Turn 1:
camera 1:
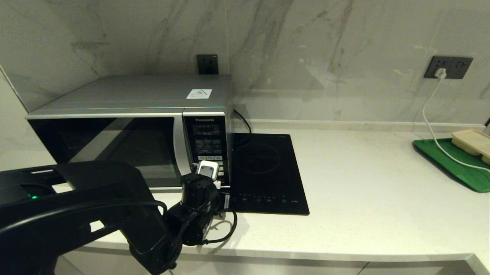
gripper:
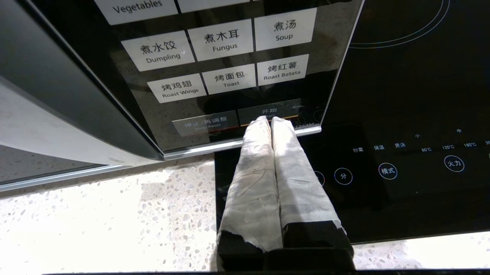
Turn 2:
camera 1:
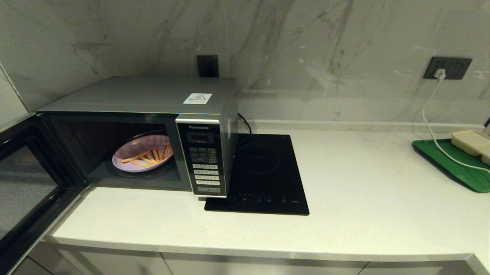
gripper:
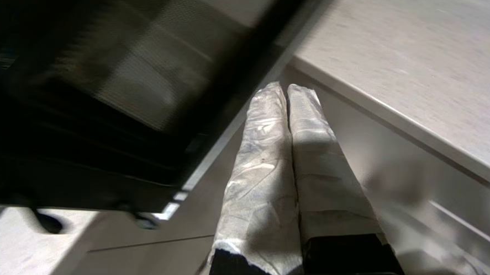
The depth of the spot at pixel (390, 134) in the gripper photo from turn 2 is 377 millimeters.
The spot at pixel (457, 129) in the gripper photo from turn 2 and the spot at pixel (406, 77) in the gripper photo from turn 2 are 64 millimeters apart.
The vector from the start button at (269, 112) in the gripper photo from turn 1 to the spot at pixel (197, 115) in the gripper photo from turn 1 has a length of 38 millimeters.
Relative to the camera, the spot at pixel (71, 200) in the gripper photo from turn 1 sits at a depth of 191 millimeters.
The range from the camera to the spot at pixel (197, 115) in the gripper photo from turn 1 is 129 millimeters.
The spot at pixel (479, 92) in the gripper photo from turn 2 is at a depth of 318 millimeters.
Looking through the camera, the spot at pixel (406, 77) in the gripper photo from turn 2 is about 335 millimeters away.
